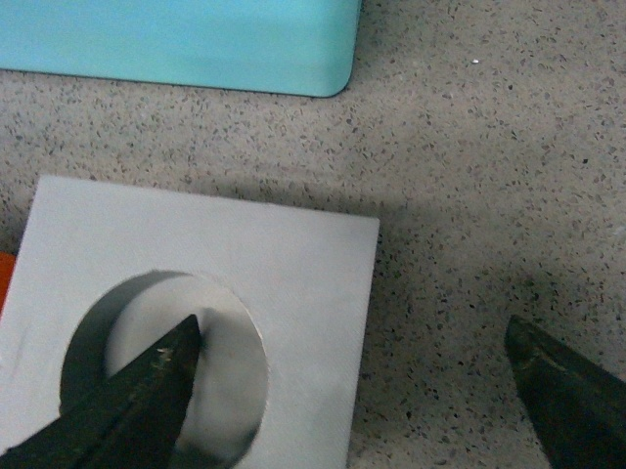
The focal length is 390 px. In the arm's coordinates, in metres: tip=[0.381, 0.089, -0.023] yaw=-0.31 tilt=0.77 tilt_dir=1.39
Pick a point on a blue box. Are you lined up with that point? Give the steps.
Blue box: pixel (277, 46)
Spot straight below the gripper: (344, 326)
Gap right in the image ≈ -0.024 m
Gap up in the image ≈ 0.097 m
Image right, in the arm's axes = (cos(yaw), sin(yaw)) = (cos(-0.31), sin(-0.31)) = (0.952, -0.305)
Image up, in the arm's axes = (-sin(yaw), cos(yaw)) = (0.305, 0.952)
Move = gap right * image right + gap up * image up = -0.024 * (0.952, -0.305) + 0.097 * (0.305, 0.952) = (0.007, 0.100) m
Goal = tip + move = (0.381, 0.089) + (0.007, 0.100) = (0.388, 0.189) m
Distance to move = sqrt(0.007^2 + 0.100^2) = 0.100 m
Lined up (within 0.02 m)? 0.100 >= 0.02, so no
